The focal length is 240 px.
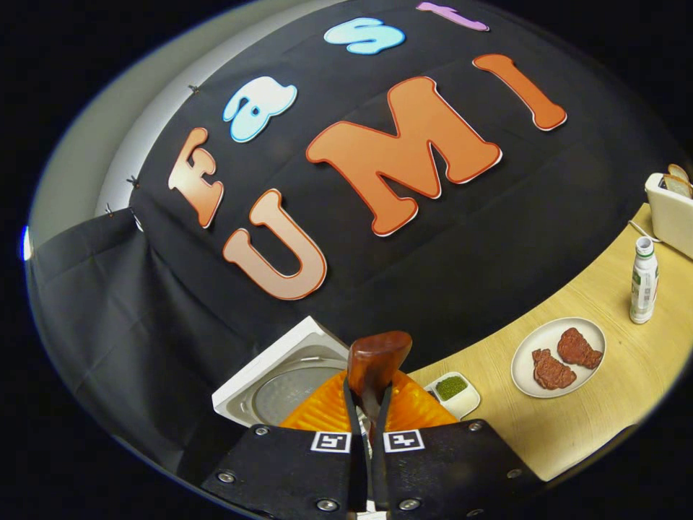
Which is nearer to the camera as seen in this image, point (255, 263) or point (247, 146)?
point (247, 146)

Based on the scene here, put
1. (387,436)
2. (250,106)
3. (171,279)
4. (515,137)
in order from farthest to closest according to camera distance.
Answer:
(171,279) > (250,106) > (515,137) > (387,436)

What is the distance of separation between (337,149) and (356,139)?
5.1 cm

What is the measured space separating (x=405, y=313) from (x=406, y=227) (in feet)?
0.897

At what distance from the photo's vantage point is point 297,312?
0.703 m

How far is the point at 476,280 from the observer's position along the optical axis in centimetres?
51.9

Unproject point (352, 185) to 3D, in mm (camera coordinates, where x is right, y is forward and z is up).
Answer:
(12, 512, 197)

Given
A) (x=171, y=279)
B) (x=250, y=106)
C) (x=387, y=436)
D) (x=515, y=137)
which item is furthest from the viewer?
(x=171, y=279)

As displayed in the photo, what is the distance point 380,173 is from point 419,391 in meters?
0.490

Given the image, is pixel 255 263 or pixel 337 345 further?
pixel 255 263

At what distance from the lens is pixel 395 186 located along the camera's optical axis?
48.9 cm

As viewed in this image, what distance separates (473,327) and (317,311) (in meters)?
0.474

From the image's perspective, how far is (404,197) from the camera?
493 millimetres

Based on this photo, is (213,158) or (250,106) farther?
(213,158)

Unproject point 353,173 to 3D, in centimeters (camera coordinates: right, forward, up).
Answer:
(1.3, 50.0, 22.8)

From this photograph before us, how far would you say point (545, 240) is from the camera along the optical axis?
420mm

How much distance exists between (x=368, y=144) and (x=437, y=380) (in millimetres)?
677

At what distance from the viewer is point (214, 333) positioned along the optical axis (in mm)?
718

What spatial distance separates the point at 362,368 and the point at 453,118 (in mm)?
560

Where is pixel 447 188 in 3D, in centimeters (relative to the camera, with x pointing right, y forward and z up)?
(22.5, 45.7, 18.4)

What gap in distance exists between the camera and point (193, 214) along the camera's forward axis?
0.653m

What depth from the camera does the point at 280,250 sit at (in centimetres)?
63.1

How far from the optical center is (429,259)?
53.5 cm
